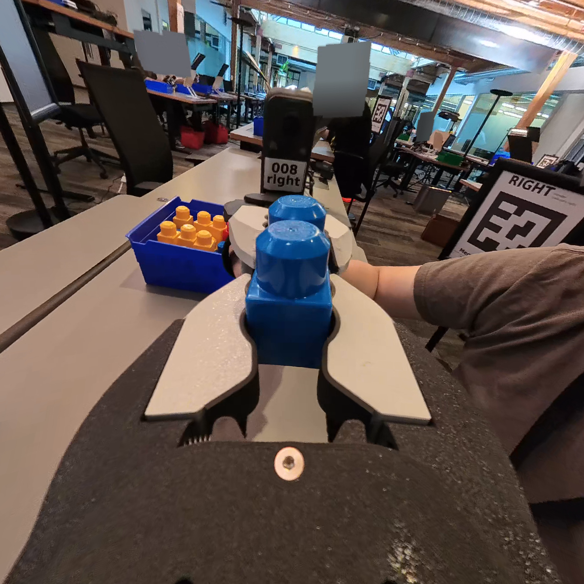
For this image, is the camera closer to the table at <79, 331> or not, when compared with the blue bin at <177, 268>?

Yes

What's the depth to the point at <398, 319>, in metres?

That's 1.695m.

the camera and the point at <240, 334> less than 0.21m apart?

Yes

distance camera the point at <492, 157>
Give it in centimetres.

That's 466.7cm.

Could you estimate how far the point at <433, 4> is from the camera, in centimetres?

Its depth is about 391.3cm.

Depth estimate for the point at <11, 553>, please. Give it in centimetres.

Approximately 19.4cm.

